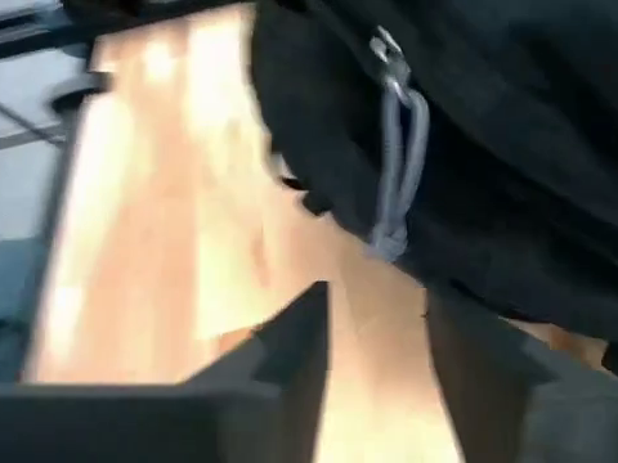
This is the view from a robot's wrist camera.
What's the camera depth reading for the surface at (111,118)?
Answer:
14.9 inches
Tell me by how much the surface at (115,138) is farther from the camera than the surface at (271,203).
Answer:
2.9 inches
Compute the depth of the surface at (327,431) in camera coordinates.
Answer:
7.8 inches
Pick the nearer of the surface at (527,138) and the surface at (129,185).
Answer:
the surface at (527,138)
